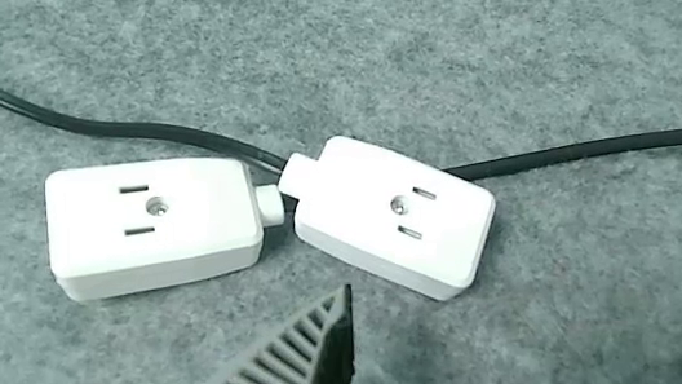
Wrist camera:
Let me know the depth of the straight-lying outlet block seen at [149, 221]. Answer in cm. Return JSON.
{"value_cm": 13.1}
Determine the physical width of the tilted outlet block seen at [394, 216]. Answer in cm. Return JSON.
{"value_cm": 2.9}
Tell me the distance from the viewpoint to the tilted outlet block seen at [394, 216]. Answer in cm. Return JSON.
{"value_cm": 13.9}
